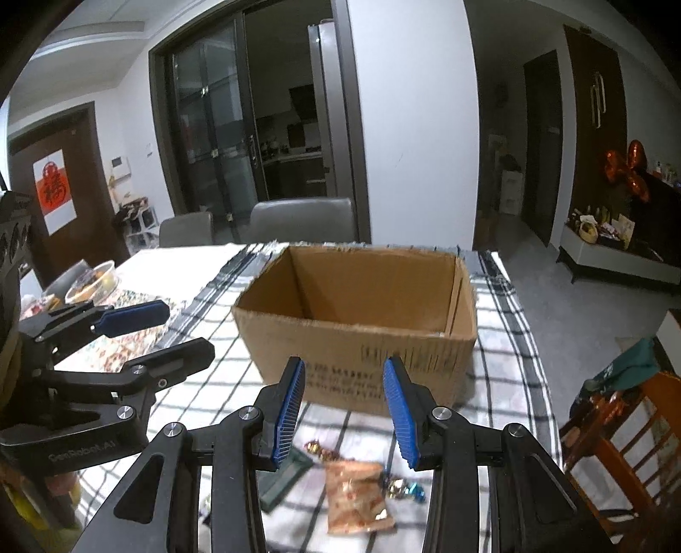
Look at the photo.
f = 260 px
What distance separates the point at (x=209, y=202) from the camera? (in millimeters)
Approximately 1756 millimeters.
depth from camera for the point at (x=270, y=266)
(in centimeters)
Approximately 31.6 centimeters.
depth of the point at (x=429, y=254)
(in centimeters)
Approximately 30.3 centimeters.
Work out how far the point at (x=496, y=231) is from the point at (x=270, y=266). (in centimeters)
Approximately 279.8 centimeters.
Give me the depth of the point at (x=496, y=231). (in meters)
Approximately 2.430 meters.
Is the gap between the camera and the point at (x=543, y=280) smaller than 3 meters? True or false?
True.
